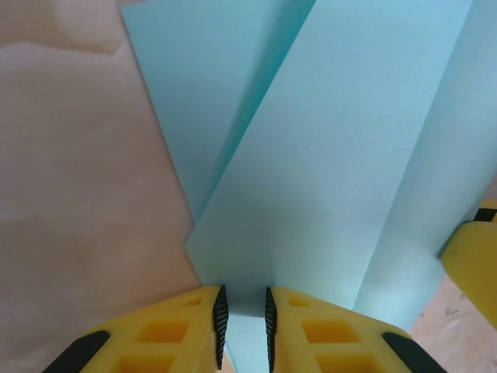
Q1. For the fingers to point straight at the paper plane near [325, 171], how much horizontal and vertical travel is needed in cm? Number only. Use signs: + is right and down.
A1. 2.3, -3.7

